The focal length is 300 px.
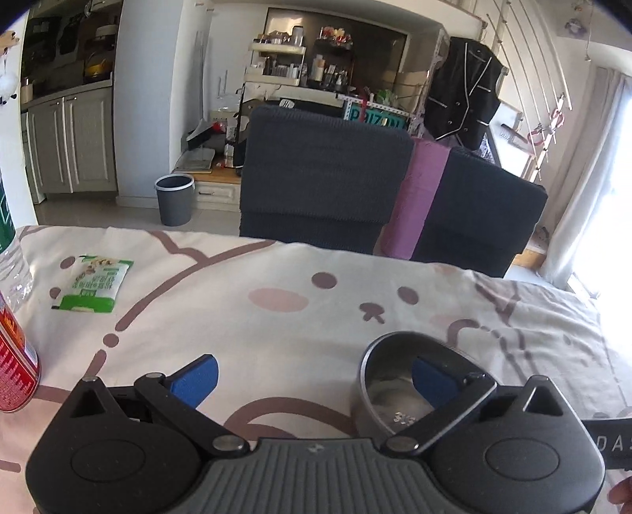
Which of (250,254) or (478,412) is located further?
(250,254)

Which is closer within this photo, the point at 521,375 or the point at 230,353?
the point at 230,353

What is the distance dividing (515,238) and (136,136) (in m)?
2.068

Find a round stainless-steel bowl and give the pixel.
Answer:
(395,399)

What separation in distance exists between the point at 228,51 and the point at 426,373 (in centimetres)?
232.9

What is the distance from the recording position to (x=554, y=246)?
205.3 centimetres

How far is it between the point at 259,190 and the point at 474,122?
60.92 inches

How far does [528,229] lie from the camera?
2.549 ft

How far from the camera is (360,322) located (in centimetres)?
25.7

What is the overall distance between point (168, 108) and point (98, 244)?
163.1cm

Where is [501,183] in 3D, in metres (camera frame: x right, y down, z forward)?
(0.549, -0.312, 0.705)

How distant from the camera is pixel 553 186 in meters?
2.126

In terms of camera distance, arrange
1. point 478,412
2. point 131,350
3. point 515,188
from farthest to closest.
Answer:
point 515,188, point 131,350, point 478,412

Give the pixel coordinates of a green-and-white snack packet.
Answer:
(93,287)

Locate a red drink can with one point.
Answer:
(14, 356)

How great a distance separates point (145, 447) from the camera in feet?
0.165

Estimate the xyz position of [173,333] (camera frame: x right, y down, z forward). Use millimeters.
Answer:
(-109, 34, 208)

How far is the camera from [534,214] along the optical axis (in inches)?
29.15

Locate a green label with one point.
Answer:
(5, 224)

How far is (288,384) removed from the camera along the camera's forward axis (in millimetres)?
199

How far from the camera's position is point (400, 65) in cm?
161.3
